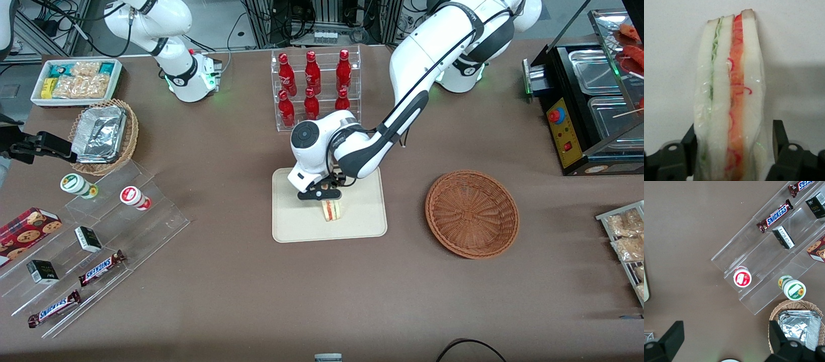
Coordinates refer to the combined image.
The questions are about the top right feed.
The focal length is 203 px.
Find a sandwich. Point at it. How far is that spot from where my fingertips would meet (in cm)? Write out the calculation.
Where the fingertips would meet: at (739, 128), depth ≈ 16.3 cm
Sandwich: at (730, 87), depth ≈ 13.7 cm
Ahead = object depth − fingertip depth = 13.7 − 16.3 = -2.6 cm
Right of the fingertips ≈ -0.5 cm
Down from the fingertips ≈ -3.6 cm
Total distance = √(ahead² + right² + down²) = √((-2.6)² + (-0.5)² + (-3.6)²) = 4.5 cm
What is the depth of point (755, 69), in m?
0.143
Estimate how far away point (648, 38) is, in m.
0.211
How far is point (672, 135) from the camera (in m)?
0.226
